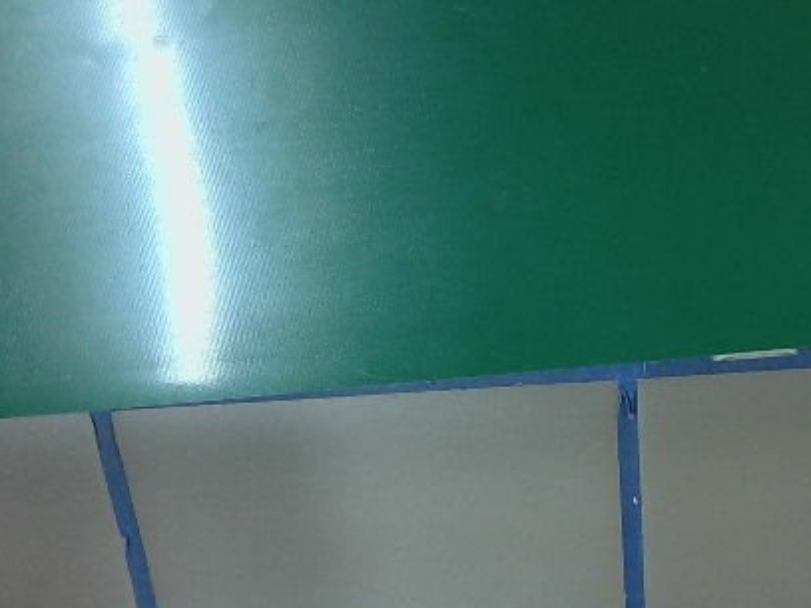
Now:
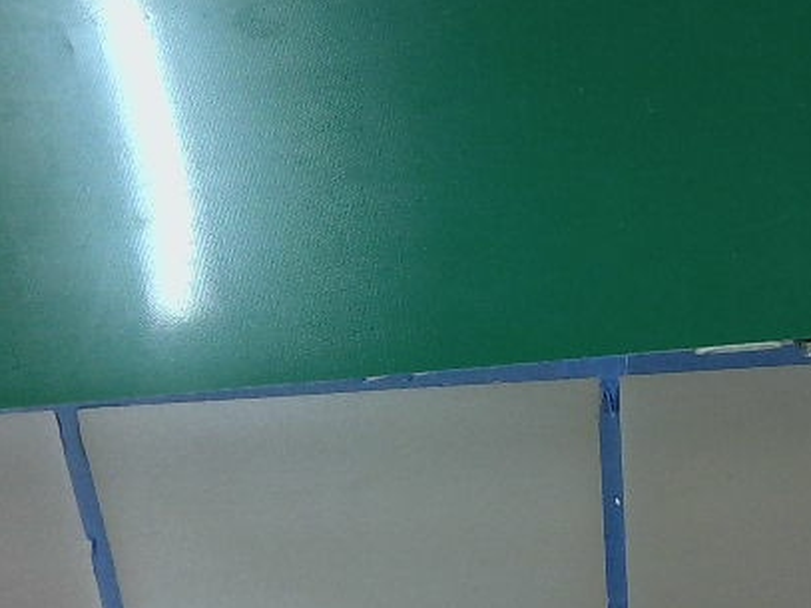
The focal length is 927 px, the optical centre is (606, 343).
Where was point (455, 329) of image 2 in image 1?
[479, 338]
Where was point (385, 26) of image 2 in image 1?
[413, 46]
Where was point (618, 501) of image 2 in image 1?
[636, 500]
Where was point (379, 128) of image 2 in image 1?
[407, 144]
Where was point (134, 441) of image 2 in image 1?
[166, 442]
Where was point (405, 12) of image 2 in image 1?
[432, 33]
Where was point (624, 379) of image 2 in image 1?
[642, 382]
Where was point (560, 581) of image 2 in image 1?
[579, 577]
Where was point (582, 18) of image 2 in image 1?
[604, 38]
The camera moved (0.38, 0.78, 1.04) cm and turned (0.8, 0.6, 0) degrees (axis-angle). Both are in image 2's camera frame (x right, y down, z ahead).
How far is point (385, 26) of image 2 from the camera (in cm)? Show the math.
In image 1: (413, 46)
Lens distortion: small
With the camera's turn undone = (413, 46) rotated by (-0.8, -0.6, 0) degrees = (404, 60)
Disparity in y = 60 − 26 = 34 px
Pixels from centre = 60 − 343 = -283 px
Depth = (focal length × move down − pixels from centre × move ahead) ÷ disparity = (927 × 0.78 − (-283) × 1.04) ÷ 34 = (723.06 − (-294.32)) ÷ 34 = 1017.38 ÷ 34 = 29.9 cm
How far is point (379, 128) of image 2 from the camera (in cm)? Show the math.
In image 1: (407, 144)
Lens distortion: small
With the camera's turn undone = (407, 144) rotated by (-0.8, -0.6, 0) degrees = (397, 157)
Disparity in y = 157 − 128 = 29 px
Pixels from centre = 157 − 343 = -186 px
Depth = (focal length × move down − pixels from centre × move ahead) ÷ disparity = (927 × 0.78 − (-186) × 1.04) ÷ 29 = (723.06 − (-193.44)) ÷ 29 = 916.5 ÷ 29 = 31.6 cm
